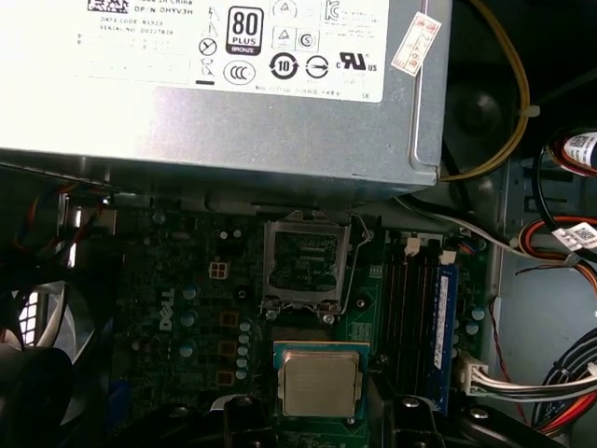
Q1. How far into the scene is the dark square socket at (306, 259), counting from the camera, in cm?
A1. 23.4 centimetres

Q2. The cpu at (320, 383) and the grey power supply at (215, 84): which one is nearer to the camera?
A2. the grey power supply

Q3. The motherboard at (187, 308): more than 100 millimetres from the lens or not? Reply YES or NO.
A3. YES

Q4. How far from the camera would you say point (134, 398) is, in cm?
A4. 23.2 centimetres

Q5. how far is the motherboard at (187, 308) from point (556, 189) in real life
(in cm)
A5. 25.2 centimetres

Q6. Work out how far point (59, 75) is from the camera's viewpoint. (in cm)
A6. 9.1 centimetres

